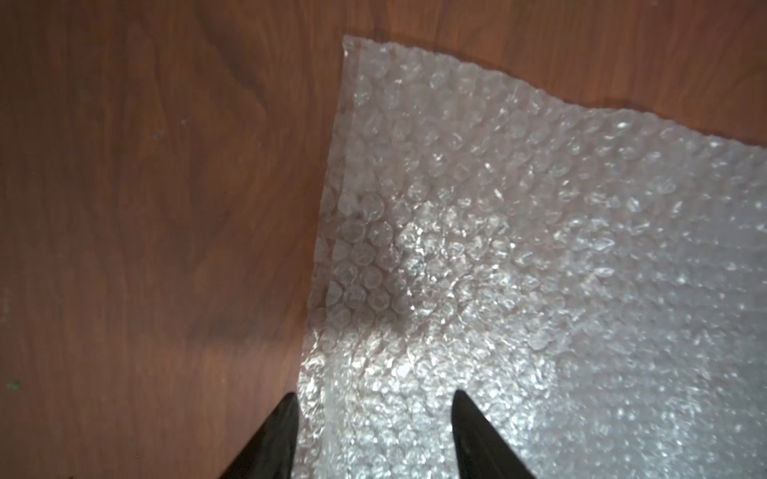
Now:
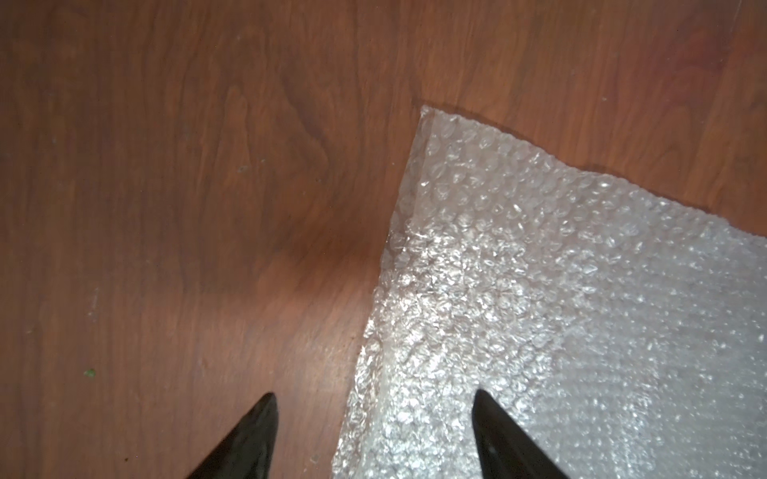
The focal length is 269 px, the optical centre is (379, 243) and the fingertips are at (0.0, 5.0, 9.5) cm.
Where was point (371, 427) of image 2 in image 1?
[327, 452]
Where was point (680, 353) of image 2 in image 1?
[742, 346]
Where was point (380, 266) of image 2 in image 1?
[317, 259]
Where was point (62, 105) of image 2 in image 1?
out of view
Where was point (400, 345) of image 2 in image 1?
[351, 355]
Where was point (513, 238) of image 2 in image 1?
[490, 211]
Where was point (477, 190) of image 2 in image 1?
[431, 148]
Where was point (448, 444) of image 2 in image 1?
[426, 468]
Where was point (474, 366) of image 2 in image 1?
[451, 376]
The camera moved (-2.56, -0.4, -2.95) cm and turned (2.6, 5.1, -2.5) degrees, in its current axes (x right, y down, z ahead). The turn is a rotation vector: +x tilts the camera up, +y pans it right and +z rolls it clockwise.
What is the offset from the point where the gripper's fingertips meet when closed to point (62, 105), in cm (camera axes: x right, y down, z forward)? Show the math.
Match in image 1: out of view, so can't triangulate
Estimated depth ≈ 10.6 cm
Right of the camera ≈ -12.5 cm
Down from the camera ≈ -5.1 cm
Offset = (right, down, depth) − fingertips = (-12.5, -5.1, 10.6) − (0.0, 5.0, 9.5) = (-12.5, -10.1, 1.1) cm
Would the fingertips close on that exact spot? no
